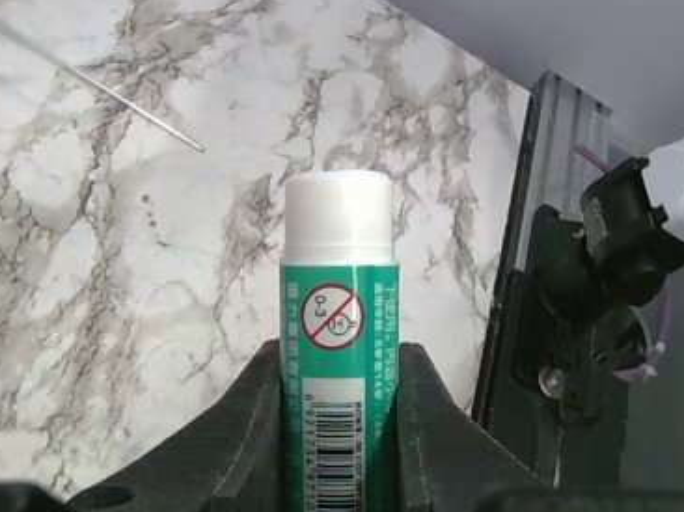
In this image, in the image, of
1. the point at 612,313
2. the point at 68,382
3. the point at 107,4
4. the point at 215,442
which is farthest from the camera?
the point at 612,313

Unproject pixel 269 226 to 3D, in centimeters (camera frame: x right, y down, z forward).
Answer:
(-5.3, -2.2, 54.2)

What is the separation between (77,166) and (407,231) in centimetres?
25.5

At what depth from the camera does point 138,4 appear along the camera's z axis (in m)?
0.601

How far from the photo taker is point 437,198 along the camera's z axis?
0.637 meters

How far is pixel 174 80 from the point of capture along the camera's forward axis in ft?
1.888

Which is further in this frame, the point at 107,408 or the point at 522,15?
the point at 522,15

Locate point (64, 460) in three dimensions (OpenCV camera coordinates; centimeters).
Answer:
(-14.9, 11.0, 39.8)

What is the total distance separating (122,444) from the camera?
0.416 meters

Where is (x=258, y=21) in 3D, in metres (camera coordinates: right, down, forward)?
(-0.074, -0.208, 0.655)

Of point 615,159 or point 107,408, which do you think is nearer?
point 107,408

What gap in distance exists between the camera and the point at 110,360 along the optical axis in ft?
1.438

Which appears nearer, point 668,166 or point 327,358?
point 327,358

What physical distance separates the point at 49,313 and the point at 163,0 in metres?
0.305

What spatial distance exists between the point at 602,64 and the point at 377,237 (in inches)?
29.97

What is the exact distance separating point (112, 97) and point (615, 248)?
38.0 cm

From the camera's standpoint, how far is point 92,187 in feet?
1.620

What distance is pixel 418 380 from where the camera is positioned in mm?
120

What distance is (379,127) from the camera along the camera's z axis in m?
0.653

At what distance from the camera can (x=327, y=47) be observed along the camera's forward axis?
2.230 feet

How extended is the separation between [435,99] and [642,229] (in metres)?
0.277

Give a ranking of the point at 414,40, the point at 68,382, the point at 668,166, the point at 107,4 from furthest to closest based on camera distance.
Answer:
the point at 414,40 > the point at 107,4 > the point at 668,166 > the point at 68,382

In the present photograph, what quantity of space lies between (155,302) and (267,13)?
32.0cm
